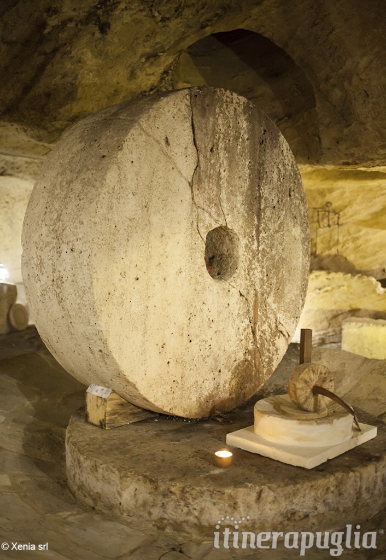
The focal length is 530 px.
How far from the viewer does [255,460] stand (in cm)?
293

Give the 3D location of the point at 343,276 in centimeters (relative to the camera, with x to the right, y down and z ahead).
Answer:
(231, -5, 816)

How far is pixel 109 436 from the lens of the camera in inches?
124

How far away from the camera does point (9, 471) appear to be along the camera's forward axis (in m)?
3.23

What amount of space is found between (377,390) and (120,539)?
3.00 meters

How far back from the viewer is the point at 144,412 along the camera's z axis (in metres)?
3.45

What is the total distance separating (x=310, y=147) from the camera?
568cm

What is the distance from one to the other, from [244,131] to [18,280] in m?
4.11

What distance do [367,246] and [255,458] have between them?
5.81m

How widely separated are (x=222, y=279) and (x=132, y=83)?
2.65 metres

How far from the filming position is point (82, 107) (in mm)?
5059

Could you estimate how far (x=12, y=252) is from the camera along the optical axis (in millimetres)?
6535

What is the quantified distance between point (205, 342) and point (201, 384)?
0.27 metres

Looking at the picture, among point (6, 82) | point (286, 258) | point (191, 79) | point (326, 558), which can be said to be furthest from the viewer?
point (191, 79)

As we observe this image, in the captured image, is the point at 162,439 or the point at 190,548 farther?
the point at 162,439

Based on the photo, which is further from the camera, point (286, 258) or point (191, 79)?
point (191, 79)

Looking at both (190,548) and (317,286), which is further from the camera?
(317,286)

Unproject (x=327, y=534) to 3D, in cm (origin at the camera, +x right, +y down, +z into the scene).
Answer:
(69, 130, 271)

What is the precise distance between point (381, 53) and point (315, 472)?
12.0 ft

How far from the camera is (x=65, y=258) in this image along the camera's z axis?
2.86m

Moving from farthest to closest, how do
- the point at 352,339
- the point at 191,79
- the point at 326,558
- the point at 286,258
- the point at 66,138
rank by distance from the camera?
the point at 352,339 → the point at 191,79 → the point at 286,258 → the point at 66,138 → the point at 326,558

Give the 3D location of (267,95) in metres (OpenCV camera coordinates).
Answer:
(0.84, -2.06, 5.95)

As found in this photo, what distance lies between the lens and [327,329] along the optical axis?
334 inches
